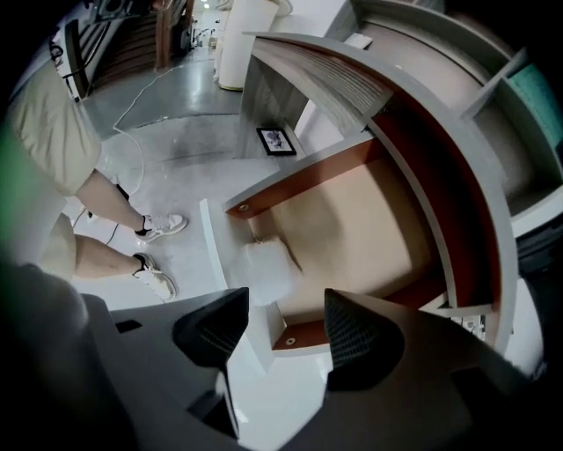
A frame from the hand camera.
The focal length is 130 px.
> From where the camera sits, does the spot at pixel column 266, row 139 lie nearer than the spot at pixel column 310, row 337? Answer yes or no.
no
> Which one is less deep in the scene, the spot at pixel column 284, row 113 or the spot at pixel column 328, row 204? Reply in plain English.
The spot at pixel column 328, row 204, it seems.
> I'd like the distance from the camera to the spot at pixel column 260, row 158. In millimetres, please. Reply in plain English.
The spot at pixel column 260, row 158 sits about 899 millimeters away.
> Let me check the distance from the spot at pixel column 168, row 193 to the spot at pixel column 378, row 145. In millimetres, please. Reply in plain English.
939 millimeters or so.
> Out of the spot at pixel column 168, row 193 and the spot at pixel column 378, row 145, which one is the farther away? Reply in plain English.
The spot at pixel column 168, row 193 sits farther back.
